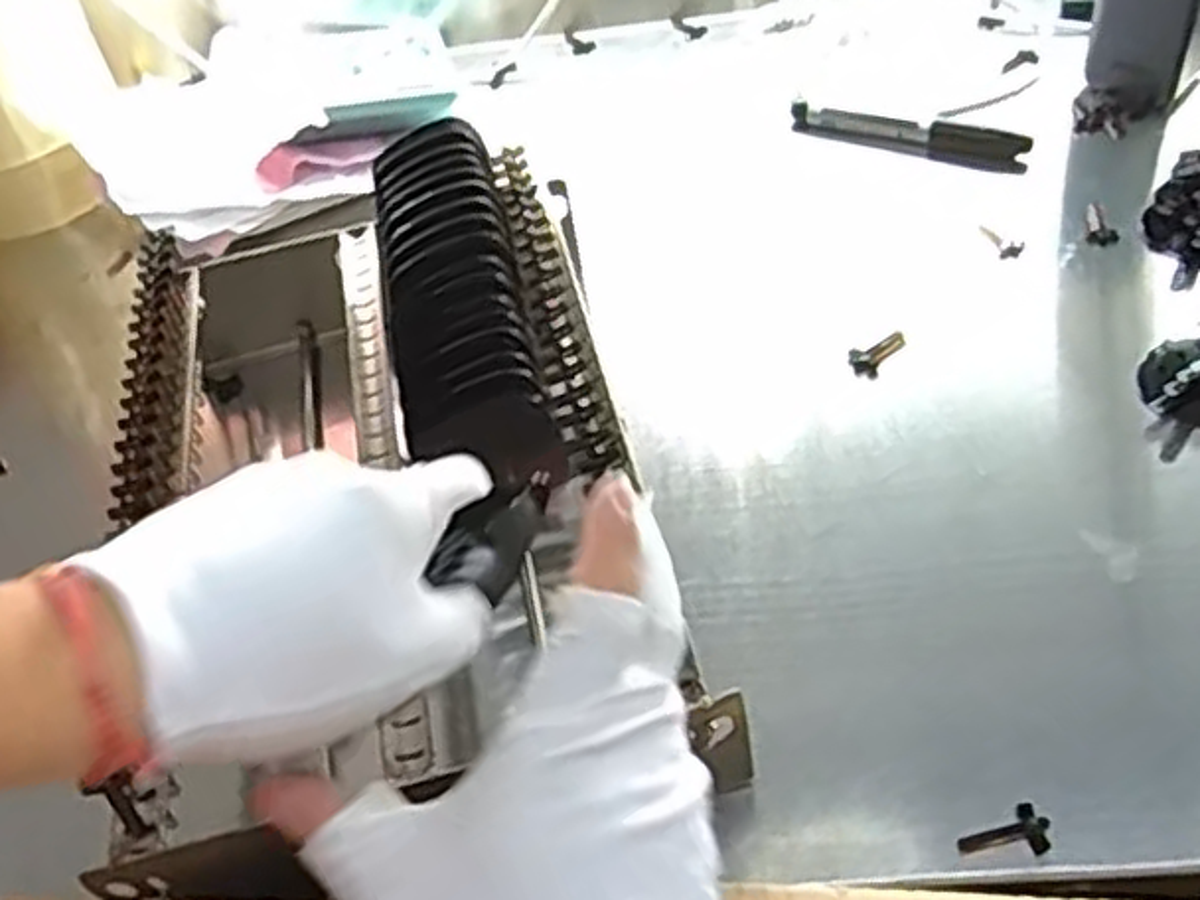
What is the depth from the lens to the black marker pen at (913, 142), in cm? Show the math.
Edge pixels: (791, 112), (1029, 153)
Physical size across the line of sight ≈ 13.7 cm
Apparent size = sqrt((1029 - 791)^2 + (153 - 112)^2) = 242 px
Focal length ≈ 1170 px
Distance = focal length * physical size / apparent size = 1170 * 13.7 / 242 = 66.2 cm
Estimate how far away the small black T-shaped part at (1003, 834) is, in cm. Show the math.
Edge pixels: (956, 841), (1051, 844)
Physical size across the line of sight ≈ 3.1 cm
Apparent size = sqrt((1051 - 956)^2 + (844 - 841)^2) = 95 px
Distance = focal length * physical size / apparent size = 1170 * 3.1 / 95 = 38.2 cm
